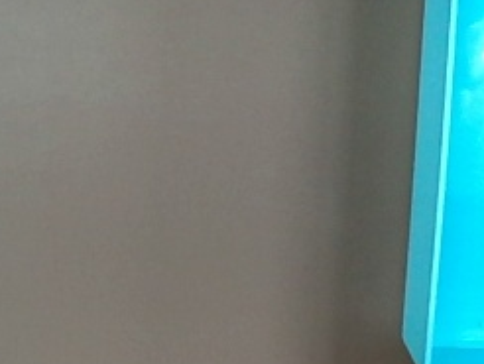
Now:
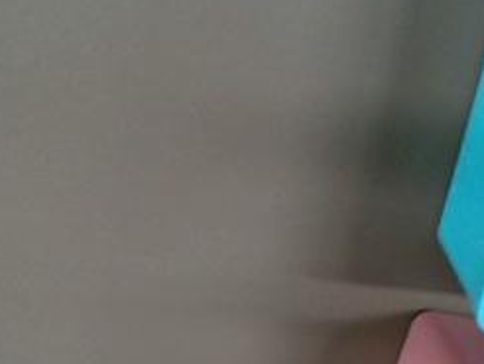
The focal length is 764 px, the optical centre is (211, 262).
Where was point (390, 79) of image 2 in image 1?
[338, 220]
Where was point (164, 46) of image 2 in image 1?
[165, 213]
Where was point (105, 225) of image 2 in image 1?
[132, 356]
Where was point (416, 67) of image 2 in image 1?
[356, 209]
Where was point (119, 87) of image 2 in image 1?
[134, 247]
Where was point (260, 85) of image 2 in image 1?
[240, 235]
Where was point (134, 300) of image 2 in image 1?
out of view
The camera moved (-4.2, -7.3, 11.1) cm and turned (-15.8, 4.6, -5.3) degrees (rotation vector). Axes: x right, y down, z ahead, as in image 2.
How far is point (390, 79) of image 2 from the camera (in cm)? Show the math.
Same point in image 1: (338, 220)
Lens distortion: small
With the camera's turn undone = (338, 220) rotated by (15.8, -4.6, 5.3) degrees = (294, 11)
Parallax in x = 294 - 390 = -96 px
Pixels from centre = 294 - 211 = 83 px
Depth = (focal length * move right - pixels from centre * move ahead) / parallax = (764 * (-4.2) - 83 * 11.1) / (-96) = (-3208.8 - 921.3) / (-96) = -4130.1 / (-96) = 43.0 cm
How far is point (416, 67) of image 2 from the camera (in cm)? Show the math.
Same point in image 1: (356, 209)
Lens distortion: small
With the camera's turn undone = (356, 209) rotated by (15.8, -4.6, 5.3) degrees = (314, 2)
Parallax in x = 314 - 416 = -102 px
Pixels from centre = 314 - 211 = 103 px
Depth = (focal length * move right - pixels from centre * move ahead) / parallax = (764 * (-4.2) - 103 * 11.1) / (-102) = (-3208.8 - 1143.3) / (-102) = -4352.1 / (-102) = 42.7 cm
